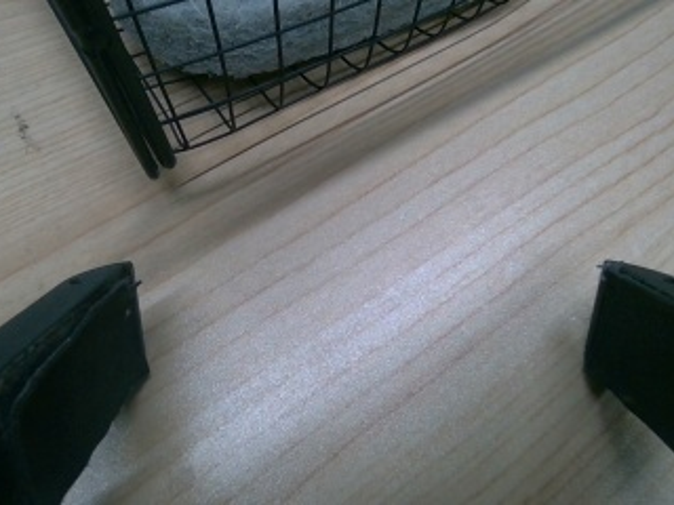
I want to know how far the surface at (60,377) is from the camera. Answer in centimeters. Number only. 6.0
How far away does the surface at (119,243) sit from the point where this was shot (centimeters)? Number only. 10.9
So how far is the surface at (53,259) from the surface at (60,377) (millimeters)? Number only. 57
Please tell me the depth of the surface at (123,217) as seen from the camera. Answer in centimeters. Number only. 11.3
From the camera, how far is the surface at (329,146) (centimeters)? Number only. 12.5
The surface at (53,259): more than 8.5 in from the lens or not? no
